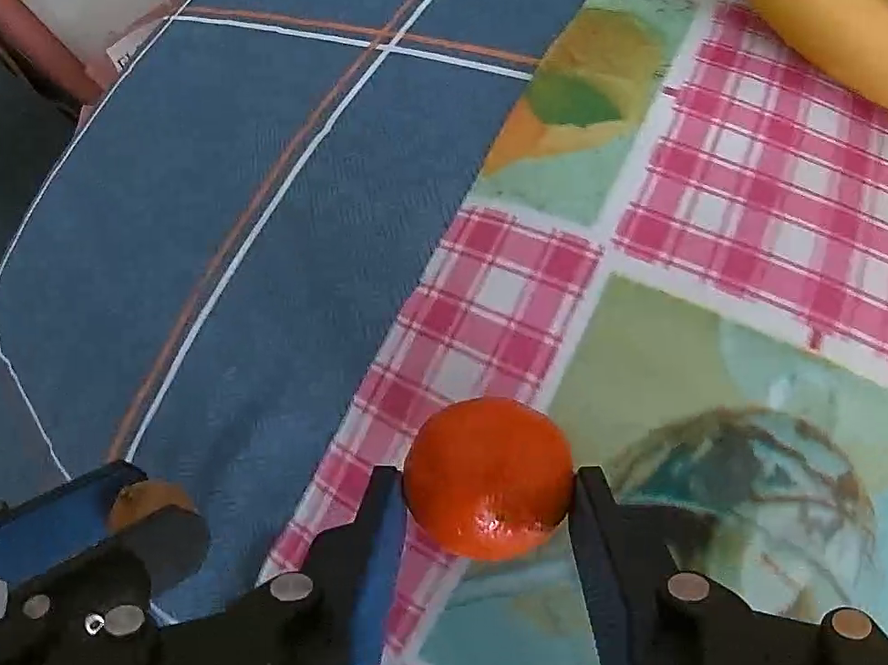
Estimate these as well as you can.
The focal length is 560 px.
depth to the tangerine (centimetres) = 11.1
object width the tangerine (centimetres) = 3.6
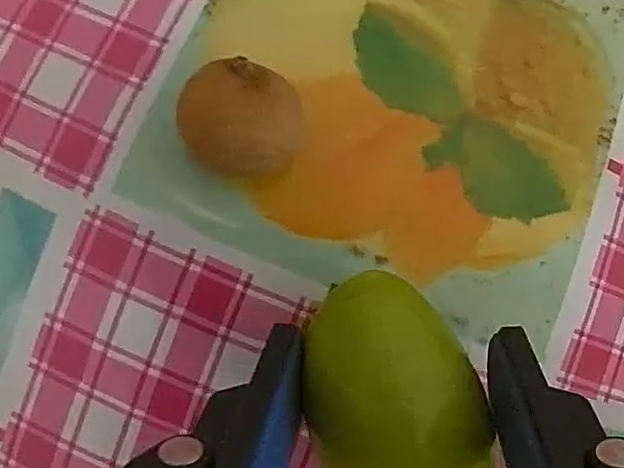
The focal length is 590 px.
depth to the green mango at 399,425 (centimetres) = 9.7
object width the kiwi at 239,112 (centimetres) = 2.6
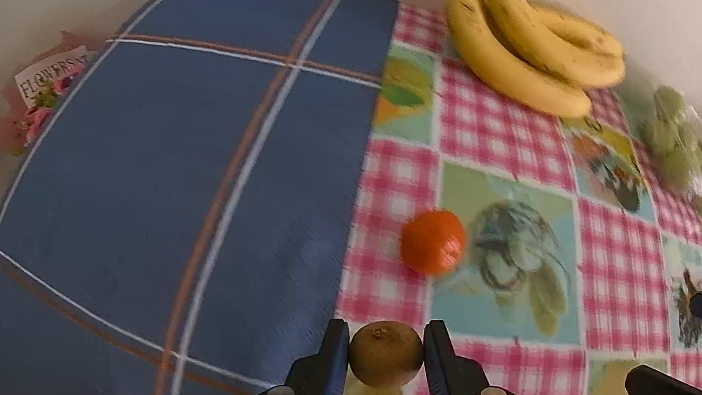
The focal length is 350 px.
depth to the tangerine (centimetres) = 17.6
